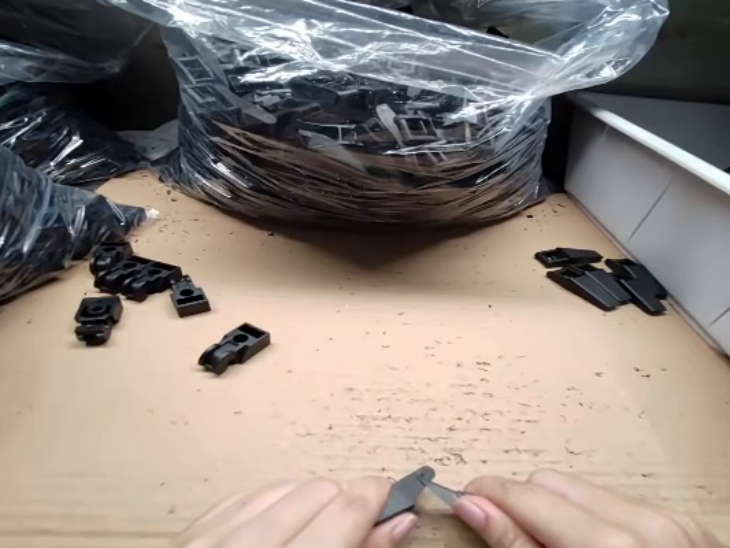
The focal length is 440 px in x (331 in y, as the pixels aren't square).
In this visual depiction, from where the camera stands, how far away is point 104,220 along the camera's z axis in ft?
1.04

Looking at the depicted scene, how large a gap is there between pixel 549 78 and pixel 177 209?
31.4 centimetres

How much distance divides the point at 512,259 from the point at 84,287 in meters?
0.31

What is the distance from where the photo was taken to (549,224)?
16.36 inches

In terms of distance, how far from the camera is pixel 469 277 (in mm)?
327

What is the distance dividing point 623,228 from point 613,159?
3.48 inches

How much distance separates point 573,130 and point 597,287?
27.1cm

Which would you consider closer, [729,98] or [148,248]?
[148,248]

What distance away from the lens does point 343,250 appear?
0.35 metres

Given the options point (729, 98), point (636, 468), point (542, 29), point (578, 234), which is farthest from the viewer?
point (729, 98)

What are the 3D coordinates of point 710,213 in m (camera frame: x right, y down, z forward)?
(0.227, -0.052, 0.282)

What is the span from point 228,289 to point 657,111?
0.55 metres

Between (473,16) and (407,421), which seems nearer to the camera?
(407,421)

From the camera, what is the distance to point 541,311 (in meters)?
0.30

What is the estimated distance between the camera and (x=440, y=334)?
271 millimetres

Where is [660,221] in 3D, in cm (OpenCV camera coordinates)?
(22.6, -5.3, 32.8)

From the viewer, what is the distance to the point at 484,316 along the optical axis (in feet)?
0.95

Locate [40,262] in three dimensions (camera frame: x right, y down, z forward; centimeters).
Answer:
(-19.8, -0.9, 27.2)

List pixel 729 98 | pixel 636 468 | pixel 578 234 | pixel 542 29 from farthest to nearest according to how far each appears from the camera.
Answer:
pixel 729 98 → pixel 578 234 → pixel 542 29 → pixel 636 468

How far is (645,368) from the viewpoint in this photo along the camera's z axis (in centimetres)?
25.7

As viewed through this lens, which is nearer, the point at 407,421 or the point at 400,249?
the point at 407,421

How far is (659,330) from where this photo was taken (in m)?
0.29

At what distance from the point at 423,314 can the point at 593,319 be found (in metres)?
0.12
